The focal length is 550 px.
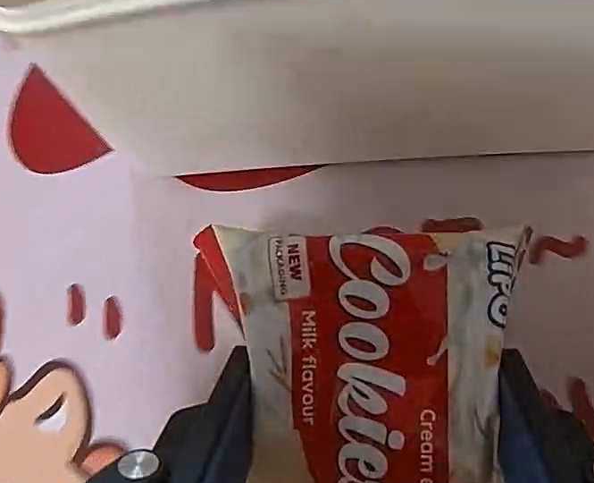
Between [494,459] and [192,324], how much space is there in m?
0.096

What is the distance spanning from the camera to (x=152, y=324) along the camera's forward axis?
6.46 inches

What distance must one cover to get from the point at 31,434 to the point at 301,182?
0.396 feet

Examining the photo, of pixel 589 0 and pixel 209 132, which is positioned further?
pixel 209 132

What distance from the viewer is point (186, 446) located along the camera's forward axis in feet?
0.286

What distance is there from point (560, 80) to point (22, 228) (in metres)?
0.182

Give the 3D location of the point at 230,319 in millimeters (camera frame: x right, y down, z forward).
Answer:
(-20, 23, 162)

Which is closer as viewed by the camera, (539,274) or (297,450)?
(297,450)

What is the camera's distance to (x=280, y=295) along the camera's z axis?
112 millimetres

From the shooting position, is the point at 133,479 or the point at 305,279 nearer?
the point at 133,479

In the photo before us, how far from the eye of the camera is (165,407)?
6.05 inches

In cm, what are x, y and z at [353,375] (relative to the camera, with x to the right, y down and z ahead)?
(1.1, 2.7, 10.8)

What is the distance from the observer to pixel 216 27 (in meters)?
0.110

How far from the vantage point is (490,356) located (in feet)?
0.353

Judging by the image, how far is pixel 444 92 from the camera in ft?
0.444

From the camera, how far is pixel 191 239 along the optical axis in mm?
174

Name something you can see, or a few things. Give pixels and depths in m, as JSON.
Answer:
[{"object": "white bin", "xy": [462, 84], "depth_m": 0.131}]

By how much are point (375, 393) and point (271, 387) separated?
0.069ft
